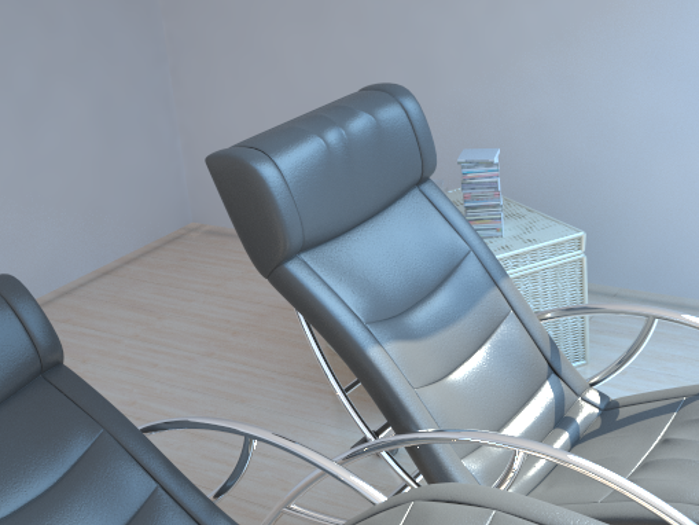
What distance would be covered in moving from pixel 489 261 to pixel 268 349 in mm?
1642

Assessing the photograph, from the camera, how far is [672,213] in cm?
471

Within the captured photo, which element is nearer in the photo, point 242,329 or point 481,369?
point 481,369

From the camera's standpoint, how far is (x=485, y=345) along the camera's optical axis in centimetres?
328

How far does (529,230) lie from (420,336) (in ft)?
4.38

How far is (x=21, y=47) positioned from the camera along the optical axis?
5.21 m

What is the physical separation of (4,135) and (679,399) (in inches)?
127

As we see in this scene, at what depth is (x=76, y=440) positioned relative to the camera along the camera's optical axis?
2962 millimetres

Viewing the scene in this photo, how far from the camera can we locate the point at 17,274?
5.36 m

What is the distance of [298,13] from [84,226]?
1400 millimetres

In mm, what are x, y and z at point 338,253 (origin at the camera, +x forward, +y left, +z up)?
(3109, 28, 23)

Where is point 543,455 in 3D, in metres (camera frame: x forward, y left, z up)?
(2.64, -0.42, -0.42)

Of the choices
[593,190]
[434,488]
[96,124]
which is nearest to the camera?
[434,488]

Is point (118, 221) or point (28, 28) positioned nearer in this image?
point (28, 28)

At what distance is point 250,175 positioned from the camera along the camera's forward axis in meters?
2.89

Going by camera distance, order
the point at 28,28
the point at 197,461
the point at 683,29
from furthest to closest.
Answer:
the point at 28,28 → the point at 683,29 → the point at 197,461

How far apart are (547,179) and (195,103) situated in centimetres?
190

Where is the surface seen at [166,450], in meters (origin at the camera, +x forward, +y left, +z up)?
(4.16, 0.62, -0.64)

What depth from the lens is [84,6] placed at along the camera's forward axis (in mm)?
5467

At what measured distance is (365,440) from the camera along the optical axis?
10.0ft

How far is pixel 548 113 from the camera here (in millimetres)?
4860

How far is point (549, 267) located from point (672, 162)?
0.77m
